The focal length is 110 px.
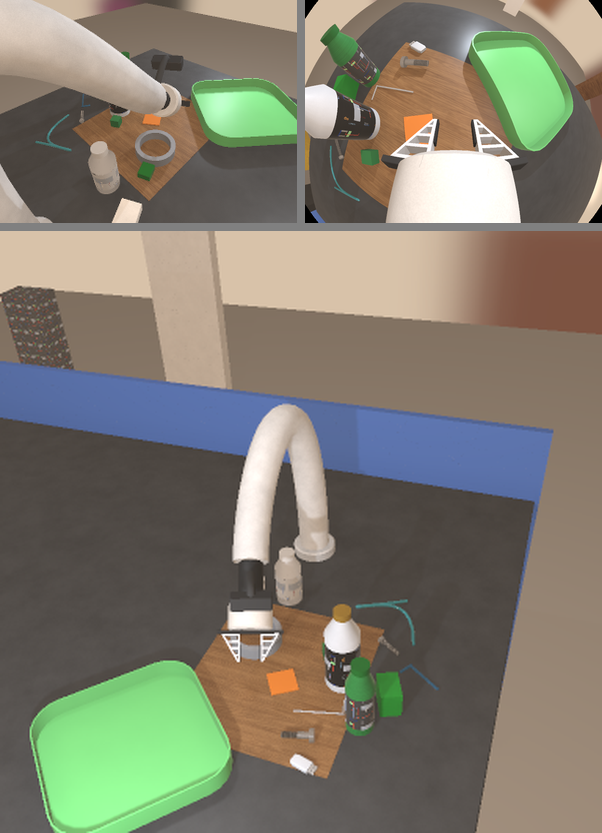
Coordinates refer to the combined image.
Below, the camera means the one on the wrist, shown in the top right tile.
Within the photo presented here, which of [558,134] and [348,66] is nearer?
[348,66]

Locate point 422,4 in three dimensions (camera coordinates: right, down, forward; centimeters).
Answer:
(-11.7, -40.6, 25.8)

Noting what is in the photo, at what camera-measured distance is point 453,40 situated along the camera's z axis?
0.216 metres

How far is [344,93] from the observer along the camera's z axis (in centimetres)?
13.1

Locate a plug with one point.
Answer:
(418, 47)

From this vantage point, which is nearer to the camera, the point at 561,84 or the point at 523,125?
the point at 523,125

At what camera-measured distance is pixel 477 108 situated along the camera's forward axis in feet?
0.603

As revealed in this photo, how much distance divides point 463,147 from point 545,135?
7.51 inches

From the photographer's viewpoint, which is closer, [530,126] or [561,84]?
[530,126]

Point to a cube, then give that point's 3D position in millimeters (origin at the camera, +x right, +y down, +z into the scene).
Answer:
(370,156), at (-133, 72, 127)

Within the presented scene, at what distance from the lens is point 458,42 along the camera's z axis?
0.216m

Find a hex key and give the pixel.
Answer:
(390,88)

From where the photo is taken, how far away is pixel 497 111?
0.597 feet

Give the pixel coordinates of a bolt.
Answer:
(412, 62)

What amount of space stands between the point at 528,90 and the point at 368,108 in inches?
12.35

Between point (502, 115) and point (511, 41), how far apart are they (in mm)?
226

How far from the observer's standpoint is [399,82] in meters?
0.182

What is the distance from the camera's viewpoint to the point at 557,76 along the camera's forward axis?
22.0 cm

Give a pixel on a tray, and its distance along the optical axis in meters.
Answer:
[522,86], 0.201 meters

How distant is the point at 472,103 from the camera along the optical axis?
0.608ft

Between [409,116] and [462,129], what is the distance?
9.0 cm

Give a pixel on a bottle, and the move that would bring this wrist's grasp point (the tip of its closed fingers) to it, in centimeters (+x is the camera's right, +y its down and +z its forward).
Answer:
(342, 115), offset (-12.4, -0.5, -3.3)

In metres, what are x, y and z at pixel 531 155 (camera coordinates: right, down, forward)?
(0.163, 0.093, 0.175)
